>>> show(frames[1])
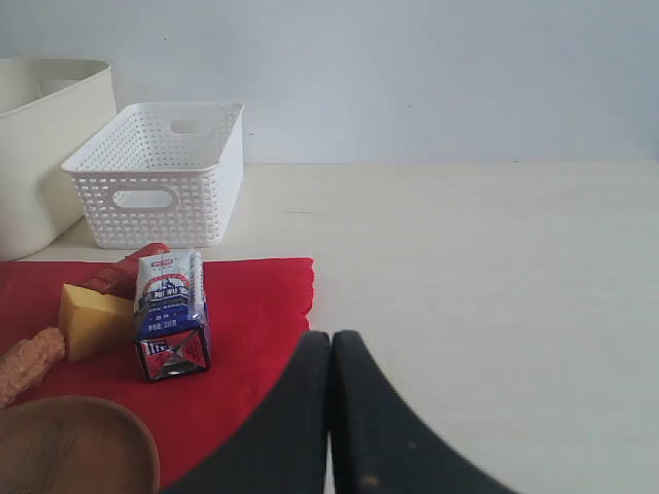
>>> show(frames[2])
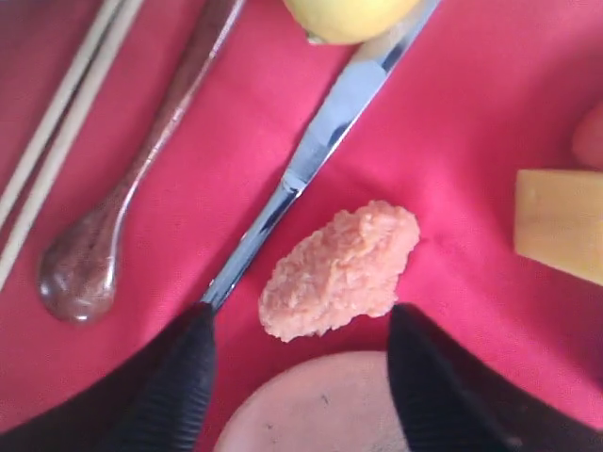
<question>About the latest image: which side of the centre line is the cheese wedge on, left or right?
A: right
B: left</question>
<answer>A</answer>
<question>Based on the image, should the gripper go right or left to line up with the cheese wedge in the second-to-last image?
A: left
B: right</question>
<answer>A</answer>
